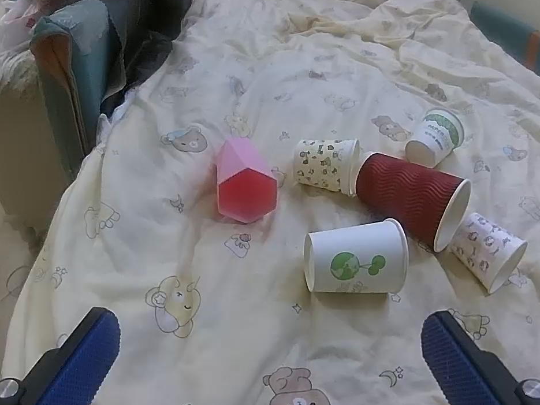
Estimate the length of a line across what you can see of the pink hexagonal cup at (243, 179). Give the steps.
Actual size ≈ 6.0 cm
Endpoints: (217, 180), (276, 179)
Size in the image = √((276 - 217)² + (180 - 179)²) = 59 px
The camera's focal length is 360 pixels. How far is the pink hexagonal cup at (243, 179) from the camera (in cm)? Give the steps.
Distance = focal length · actual size / size in the image = 360 · 6.0 / 59 = 36.6 cm
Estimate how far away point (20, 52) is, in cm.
57.2
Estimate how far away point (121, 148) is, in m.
0.39
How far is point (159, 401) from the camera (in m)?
0.22
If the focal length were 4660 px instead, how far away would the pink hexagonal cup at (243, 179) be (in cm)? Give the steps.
Distance = focal length · actual size / size in the image = 4660 · 6.0 / 59 = 473.9 cm
